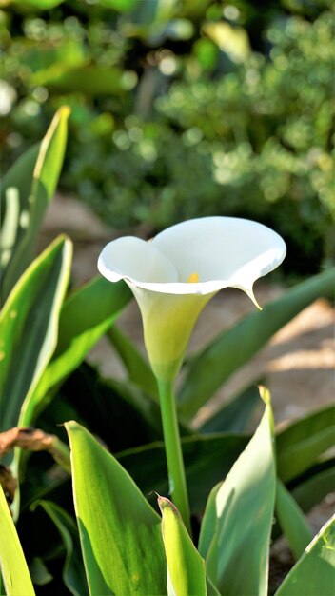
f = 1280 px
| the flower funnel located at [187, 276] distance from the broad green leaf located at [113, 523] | 0.157 m. |
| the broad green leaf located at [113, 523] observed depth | 0.695 m. |
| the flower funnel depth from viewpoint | 0.764 m. |
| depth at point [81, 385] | 0.967 m. |
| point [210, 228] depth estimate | 0.759 m. |
